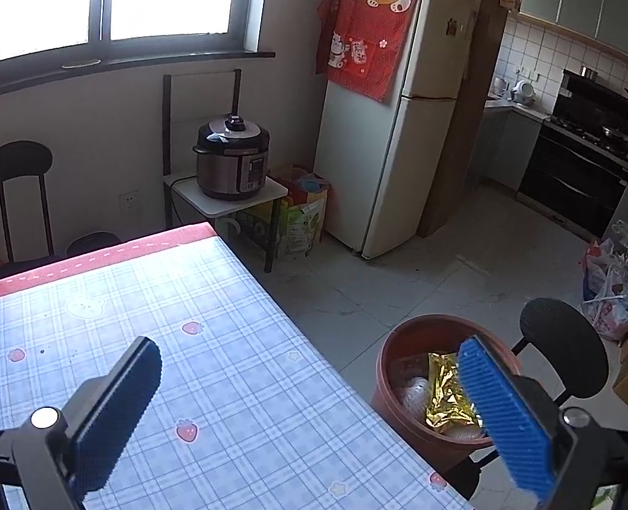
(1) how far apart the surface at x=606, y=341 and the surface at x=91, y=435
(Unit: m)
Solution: 2.36 m
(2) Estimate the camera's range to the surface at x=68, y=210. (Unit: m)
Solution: 1.22 m
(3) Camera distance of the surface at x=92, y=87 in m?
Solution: 1.04 m
